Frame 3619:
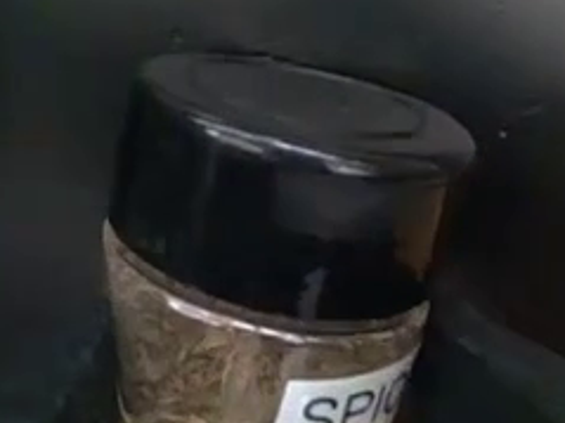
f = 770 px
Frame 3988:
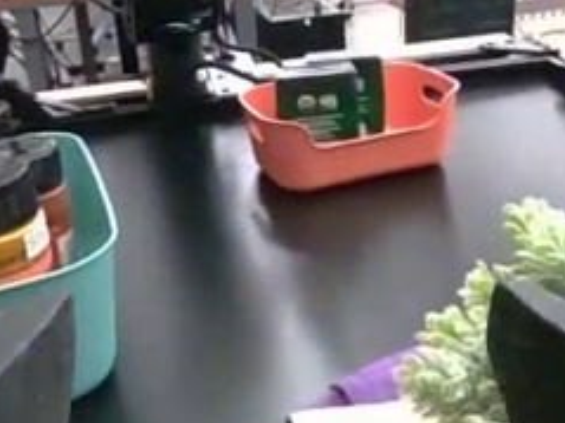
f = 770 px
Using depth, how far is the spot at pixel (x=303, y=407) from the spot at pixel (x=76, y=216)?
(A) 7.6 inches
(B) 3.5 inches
(A) 7.6 inches
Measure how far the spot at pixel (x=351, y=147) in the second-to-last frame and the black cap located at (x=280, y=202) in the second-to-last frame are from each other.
0.4 inches
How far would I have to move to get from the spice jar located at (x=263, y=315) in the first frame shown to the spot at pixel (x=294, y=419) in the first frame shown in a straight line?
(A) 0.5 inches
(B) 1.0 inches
(A) 0.5 inches
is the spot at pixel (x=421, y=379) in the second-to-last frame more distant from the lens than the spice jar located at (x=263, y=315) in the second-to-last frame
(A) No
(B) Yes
(B) Yes
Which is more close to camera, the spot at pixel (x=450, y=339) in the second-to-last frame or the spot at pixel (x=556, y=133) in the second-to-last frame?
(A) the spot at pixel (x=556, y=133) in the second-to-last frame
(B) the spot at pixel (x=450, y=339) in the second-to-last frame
(B) the spot at pixel (x=450, y=339) in the second-to-last frame
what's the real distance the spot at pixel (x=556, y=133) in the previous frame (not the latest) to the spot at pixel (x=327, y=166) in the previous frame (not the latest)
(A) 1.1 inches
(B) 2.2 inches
(B) 2.2 inches
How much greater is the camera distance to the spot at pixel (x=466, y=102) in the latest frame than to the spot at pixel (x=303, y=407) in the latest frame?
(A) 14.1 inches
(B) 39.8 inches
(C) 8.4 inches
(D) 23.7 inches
(A) 14.1 inches
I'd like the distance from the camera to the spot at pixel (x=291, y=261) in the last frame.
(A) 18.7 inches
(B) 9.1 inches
(A) 18.7 inches
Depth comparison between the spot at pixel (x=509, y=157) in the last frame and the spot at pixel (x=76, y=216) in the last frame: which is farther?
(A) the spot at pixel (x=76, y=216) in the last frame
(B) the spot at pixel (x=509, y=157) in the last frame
(B) the spot at pixel (x=509, y=157) in the last frame
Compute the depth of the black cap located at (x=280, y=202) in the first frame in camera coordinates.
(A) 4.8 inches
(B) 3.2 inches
(B) 3.2 inches
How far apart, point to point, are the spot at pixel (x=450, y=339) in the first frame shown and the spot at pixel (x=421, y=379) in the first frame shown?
0.5 inches
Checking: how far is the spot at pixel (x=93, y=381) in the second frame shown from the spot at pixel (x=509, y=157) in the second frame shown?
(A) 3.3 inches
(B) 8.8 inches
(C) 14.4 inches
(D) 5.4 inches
(C) 14.4 inches
